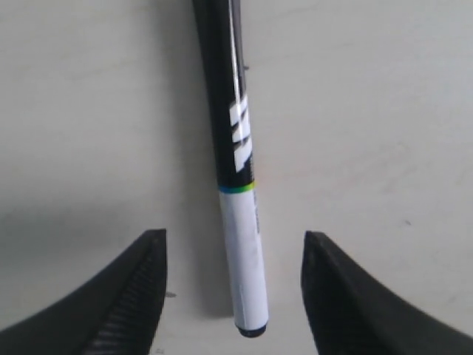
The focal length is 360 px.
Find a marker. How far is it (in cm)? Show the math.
Location: (242, 244)
Opposite edges: (216, 169), (252, 165)
Apparent size = √((252 - 216)² + (169 - 165)²) = 36 px
Real size ≈ 1.4 cm
Depth = focal length × real size / apparent size = 360 × 1.4 / 36 = 14.0 cm
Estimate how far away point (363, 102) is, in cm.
14.6
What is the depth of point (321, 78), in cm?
14.2
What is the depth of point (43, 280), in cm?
15.7
